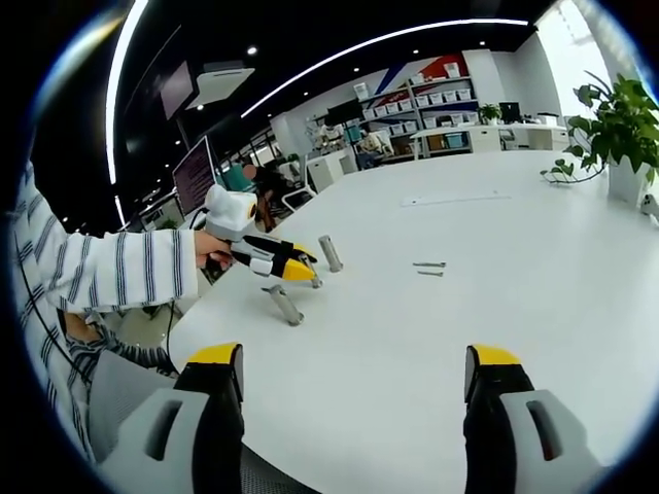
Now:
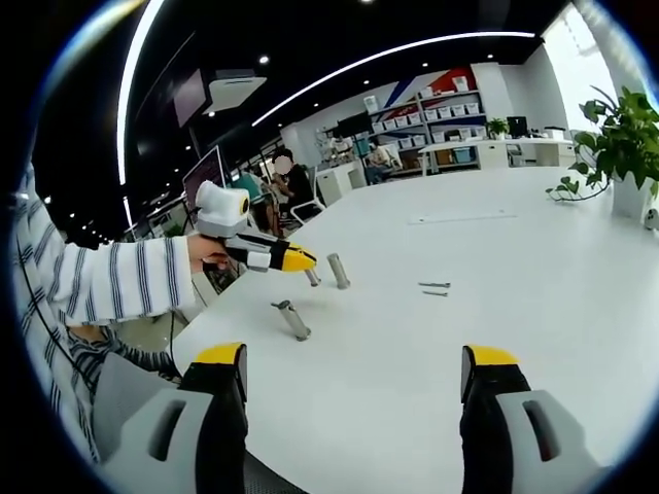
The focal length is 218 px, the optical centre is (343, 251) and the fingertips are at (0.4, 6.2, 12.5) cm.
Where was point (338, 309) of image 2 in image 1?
[331, 292]
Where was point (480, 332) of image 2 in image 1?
[476, 314]
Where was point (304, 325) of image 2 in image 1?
[296, 310]
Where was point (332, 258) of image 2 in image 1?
[323, 240]
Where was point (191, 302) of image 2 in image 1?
[193, 291]
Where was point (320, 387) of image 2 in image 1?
[314, 373]
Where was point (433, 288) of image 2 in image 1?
[428, 268]
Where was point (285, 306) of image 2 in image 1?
[276, 290]
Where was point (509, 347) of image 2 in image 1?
[505, 335]
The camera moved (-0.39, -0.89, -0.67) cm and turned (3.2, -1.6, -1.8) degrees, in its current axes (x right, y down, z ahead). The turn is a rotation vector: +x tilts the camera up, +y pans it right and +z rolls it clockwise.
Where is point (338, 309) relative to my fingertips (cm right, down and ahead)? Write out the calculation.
Same point in image 1: (331, 292)
Lens distortion: small
With the camera's turn undone = (331, 292) rotated by (-3.2, 1.6, 1.8) degrees = (336, 304)
Parallax in y = 304 - 309 = -5 px, too small to triangulate
Estimated depth ~ 34.1 cm
Right of the camera ~ -0.8 cm
Down from the camera ~ 9.3 cm
Offset = (right, down, depth) - fingertips = (-0.8, 9.3, 34.1) - (0.4, 6.2, 12.5) = (-1.2, 3.1, 21.6) cm
If I closed now, would that point be between the fingertips? no
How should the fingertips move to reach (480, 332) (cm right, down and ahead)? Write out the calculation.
Same point in image 1: (476, 314)
Lens distortion: too large to triangulate
Estimated depth ~ 20.5 cm
Right of the camera ~ 16.0 cm
Down from the camera ~ 9.5 cm
Offset = (right, down, depth) - fingertips = (16.0, 9.5, 20.5) - (0.4, 6.2, 12.5) = (15.6, 3.3, 8.0) cm
If I closed now, would that point be between the fingertips? no
